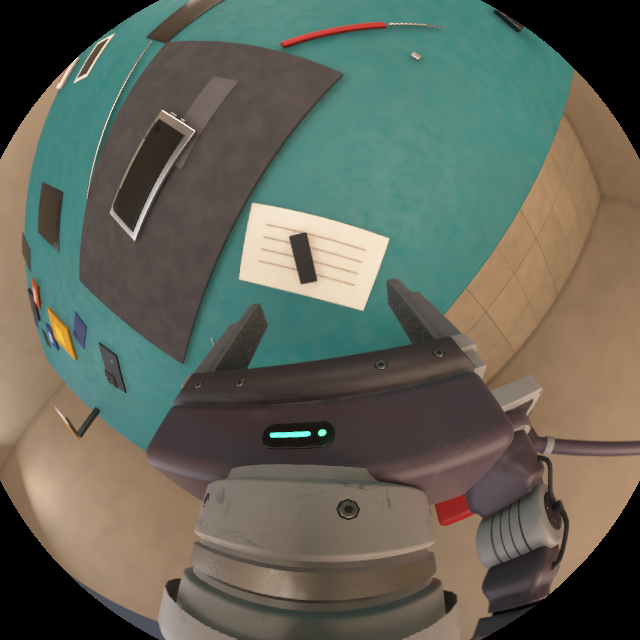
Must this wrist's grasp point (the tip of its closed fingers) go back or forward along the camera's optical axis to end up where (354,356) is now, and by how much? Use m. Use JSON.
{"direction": "back", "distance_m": 0.111}

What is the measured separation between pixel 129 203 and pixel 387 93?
48.8cm

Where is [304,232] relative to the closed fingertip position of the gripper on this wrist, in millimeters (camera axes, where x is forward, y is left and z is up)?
(120, 27, 117)

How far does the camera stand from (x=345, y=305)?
361 mm

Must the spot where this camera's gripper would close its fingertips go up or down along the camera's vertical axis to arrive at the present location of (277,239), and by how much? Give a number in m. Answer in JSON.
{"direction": "up", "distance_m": 0.109}

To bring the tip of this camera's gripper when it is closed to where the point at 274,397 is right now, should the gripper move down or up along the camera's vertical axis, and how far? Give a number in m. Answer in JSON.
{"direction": "down", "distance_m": 0.039}

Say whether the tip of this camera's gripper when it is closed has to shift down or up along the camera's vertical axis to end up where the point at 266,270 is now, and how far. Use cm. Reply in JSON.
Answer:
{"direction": "up", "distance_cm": 6.6}

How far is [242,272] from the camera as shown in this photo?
1.108 feet

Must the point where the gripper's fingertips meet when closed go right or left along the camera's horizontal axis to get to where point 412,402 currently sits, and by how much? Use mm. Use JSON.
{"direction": "right", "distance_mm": 20}

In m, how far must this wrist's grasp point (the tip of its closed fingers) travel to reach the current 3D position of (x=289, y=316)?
0.200

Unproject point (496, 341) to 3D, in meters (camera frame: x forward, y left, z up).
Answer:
(1.270, -1.363, -0.166)

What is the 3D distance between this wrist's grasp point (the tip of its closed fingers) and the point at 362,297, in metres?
0.183

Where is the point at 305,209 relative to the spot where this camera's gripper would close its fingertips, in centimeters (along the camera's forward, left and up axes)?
(10.8, 2.5, 15.1)

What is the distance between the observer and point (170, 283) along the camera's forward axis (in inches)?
13.36

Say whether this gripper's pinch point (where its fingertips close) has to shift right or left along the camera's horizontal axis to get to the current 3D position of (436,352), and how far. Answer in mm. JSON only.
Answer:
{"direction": "right", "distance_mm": 36}

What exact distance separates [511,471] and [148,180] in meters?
0.641

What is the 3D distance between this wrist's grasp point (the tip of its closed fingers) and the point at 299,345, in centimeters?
23.2

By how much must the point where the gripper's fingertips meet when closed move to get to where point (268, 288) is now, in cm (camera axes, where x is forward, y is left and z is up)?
(16.8, 9.0, 3.9)

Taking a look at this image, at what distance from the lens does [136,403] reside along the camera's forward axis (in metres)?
0.564

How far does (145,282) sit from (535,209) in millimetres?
1993
